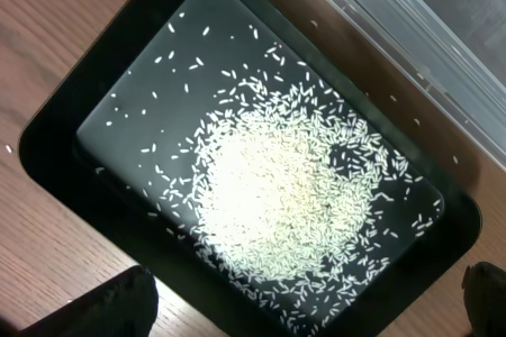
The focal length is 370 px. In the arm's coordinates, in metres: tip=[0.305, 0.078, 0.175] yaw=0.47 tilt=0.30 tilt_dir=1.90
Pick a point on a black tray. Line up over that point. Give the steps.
Black tray: at (59, 164)
Spot straight below the gripper: (295, 161)
Offset right in the image ≈ -0.170 m
Offset up in the image ≈ -0.001 m
Image right, in the arm's axes = (cos(yaw), sin(yaw)) = (cos(0.47), sin(0.47)) = (0.892, 0.453)
Image up, in the arm's axes = (-sin(yaw), cos(yaw)) = (-0.453, 0.892)
Move = offset right · image right + offset up · image up = -0.170 · (0.892, 0.453) + (-0.001) · (-0.453, 0.892) = (-0.151, -0.078) m
Target = tip + move = (0.305, 0.078) + (-0.151, -0.078) = (0.154, 0.000) m
Length of the move = √((-0.151)² + (-0.078)²) = 0.170 m
Lined up already (within 0.02 m)? 0.170 ≥ 0.02, so no
